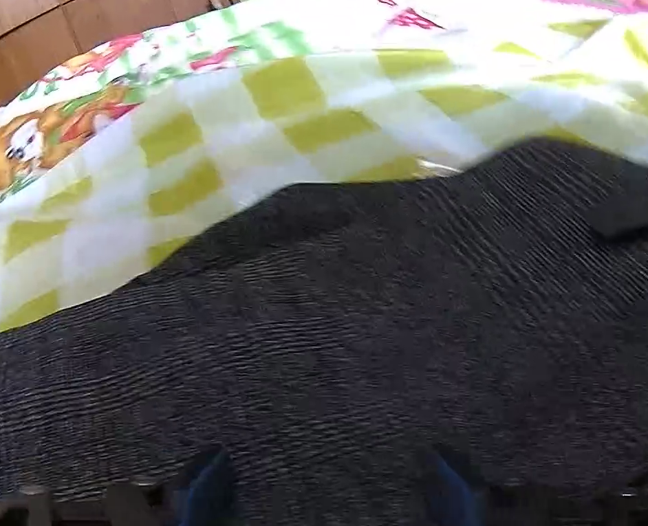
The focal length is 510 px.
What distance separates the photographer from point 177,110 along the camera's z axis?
446mm

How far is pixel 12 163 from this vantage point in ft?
1.92

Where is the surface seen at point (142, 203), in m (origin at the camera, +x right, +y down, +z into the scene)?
(-0.132, -0.046, 0.355)

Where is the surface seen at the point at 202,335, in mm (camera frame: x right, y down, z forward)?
(-45, 26, 183)

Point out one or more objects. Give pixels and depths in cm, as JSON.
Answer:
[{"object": "checked quilt", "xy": [300, 94], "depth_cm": 42.1}]

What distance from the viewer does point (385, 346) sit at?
0.17 metres

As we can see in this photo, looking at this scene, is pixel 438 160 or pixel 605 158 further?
pixel 438 160

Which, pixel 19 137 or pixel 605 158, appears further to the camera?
pixel 19 137

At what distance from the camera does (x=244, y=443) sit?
5.80 inches

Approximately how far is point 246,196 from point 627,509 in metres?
0.27

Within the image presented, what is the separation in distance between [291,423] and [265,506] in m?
0.03

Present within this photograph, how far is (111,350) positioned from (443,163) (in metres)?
0.21

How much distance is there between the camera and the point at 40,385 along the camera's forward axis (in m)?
0.17

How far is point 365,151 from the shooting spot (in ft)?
1.05

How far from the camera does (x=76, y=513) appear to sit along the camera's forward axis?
0.08 meters

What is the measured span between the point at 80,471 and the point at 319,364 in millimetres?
90

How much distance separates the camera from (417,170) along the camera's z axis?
11.26 inches

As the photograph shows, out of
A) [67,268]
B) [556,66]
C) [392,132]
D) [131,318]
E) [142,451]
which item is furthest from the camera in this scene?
[556,66]
